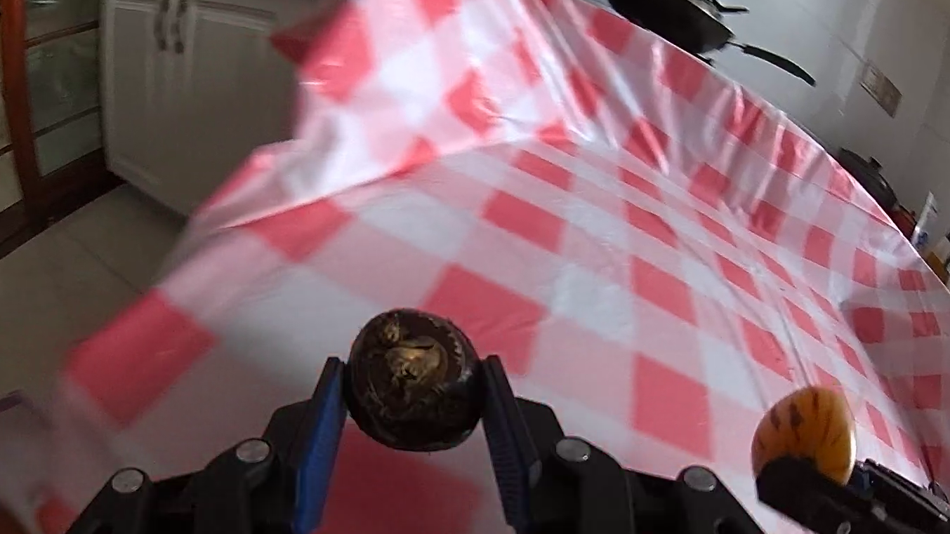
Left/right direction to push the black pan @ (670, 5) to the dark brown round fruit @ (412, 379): left.
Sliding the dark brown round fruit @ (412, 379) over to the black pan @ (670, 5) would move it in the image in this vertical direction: up.
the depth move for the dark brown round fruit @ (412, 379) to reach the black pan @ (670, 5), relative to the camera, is farther
